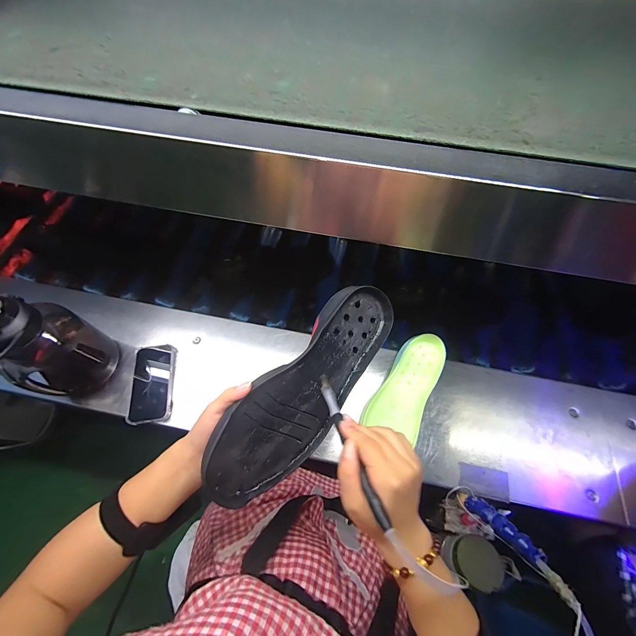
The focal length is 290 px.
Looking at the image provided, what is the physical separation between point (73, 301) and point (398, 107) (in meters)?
0.768

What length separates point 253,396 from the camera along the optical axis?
0.340m

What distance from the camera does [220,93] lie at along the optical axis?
0.324 metres

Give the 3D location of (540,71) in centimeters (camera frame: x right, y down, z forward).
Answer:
(27.0, -29.9, 35.7)

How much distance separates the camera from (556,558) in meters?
0.739

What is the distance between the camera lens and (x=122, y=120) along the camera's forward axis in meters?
0.289

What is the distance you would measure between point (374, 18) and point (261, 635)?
712mm

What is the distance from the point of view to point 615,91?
34.0 cm

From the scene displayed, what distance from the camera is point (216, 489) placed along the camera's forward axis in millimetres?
309

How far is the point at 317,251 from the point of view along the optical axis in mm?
706

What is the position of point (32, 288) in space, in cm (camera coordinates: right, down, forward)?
(-69.9, -7.1, 71.9)

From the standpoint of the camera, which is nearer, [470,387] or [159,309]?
[470,387]

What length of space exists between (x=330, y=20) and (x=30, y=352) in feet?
2.339

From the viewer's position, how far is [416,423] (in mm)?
542

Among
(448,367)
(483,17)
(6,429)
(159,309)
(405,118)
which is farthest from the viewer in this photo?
(6,429)

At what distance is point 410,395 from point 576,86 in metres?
0.492

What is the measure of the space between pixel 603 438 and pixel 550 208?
71.5 centimetres

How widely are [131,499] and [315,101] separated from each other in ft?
1.541

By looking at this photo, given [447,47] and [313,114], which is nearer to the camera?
[313,114]

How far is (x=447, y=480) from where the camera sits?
52.7cm

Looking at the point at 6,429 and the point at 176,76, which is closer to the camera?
the point at 176,76

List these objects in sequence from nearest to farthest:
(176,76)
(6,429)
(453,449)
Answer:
1. (176,76)
2. (453,449)
3. (6,429)

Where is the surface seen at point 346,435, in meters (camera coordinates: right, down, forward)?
(0.029, 0.118, 0.293)
